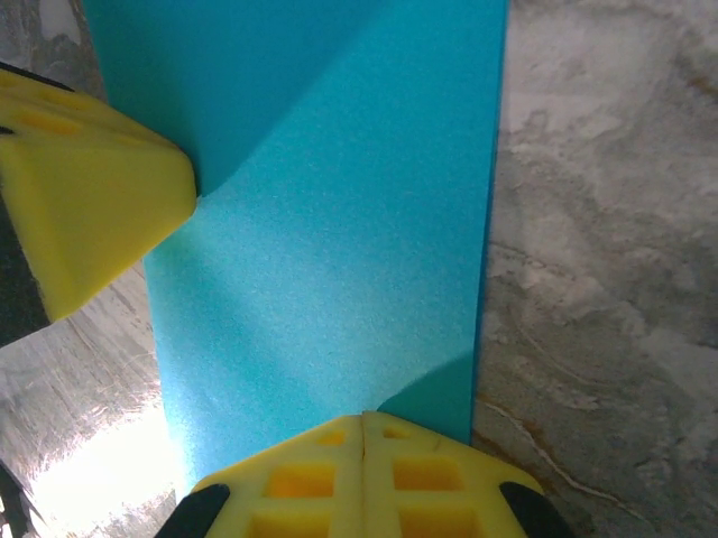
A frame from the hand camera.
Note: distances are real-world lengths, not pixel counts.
* **the spot at pixel (148, 228) to the spot at pixel (475, 246) dist:** 6.8 centimetres
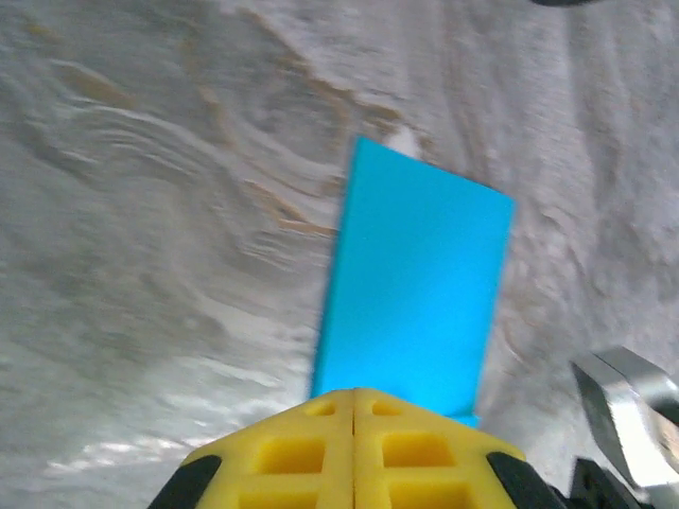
* **the spot at pixel (412, 451) to the spot at pixel (162, 234) dist:** 7.3 centimetres
